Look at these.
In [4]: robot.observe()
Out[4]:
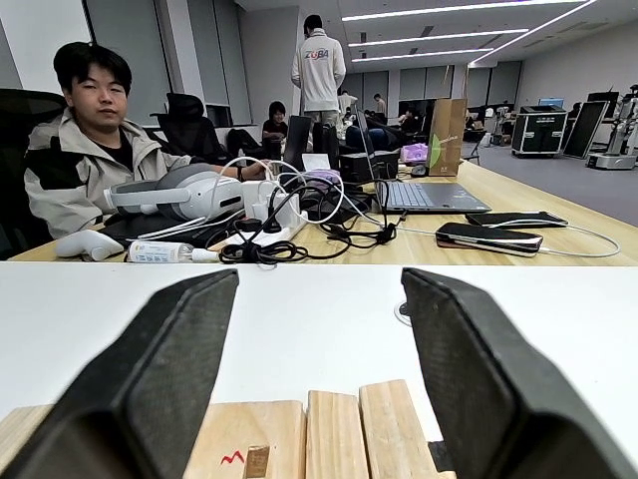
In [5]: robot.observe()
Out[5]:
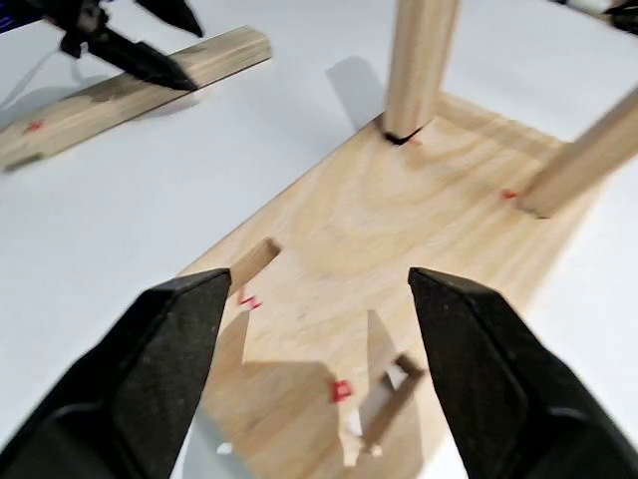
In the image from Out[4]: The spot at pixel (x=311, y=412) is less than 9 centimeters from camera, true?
no
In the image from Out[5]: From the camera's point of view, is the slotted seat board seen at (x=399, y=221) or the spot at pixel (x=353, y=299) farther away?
the slotted seat board seen at (x=399, y=221)
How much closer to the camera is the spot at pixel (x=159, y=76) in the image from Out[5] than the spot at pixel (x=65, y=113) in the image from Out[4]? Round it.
61 centimeters
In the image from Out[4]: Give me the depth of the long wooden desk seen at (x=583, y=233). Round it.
55 centimeters
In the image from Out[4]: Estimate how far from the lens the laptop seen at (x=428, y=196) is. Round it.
83 centimeters
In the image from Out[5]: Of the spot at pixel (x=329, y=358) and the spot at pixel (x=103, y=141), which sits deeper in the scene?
the spot at pixel (x=103, y=141)
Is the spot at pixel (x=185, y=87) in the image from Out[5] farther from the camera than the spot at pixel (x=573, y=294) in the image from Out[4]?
no
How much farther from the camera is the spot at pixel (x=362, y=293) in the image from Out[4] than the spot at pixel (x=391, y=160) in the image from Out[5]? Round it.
20 centimeters
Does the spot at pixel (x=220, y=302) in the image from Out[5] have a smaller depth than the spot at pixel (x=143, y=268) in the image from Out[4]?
yes
